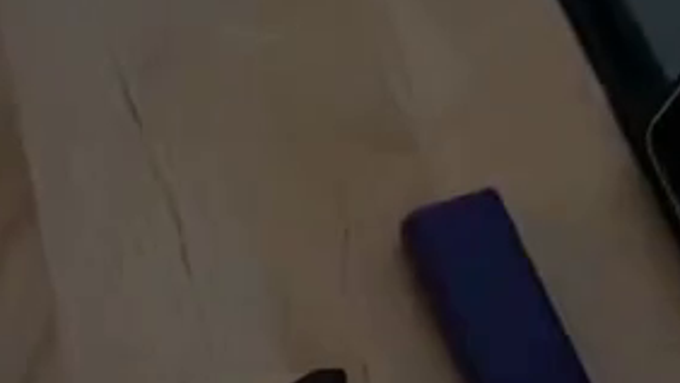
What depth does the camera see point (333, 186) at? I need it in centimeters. Roughly 20.0 cm from the viewpoint.
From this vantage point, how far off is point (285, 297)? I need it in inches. Roughly 7.3 in.
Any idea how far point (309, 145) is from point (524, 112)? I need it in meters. Close to 0.059 m.
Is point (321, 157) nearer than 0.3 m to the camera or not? Yes
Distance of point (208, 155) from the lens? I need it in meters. Depth: 0.203 m.
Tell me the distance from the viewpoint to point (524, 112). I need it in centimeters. Approximately 21.2 cm.
